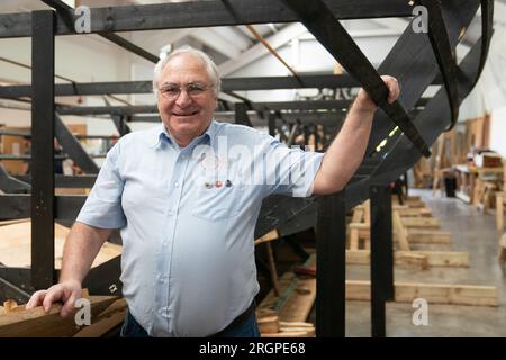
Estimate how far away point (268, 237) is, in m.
3.270
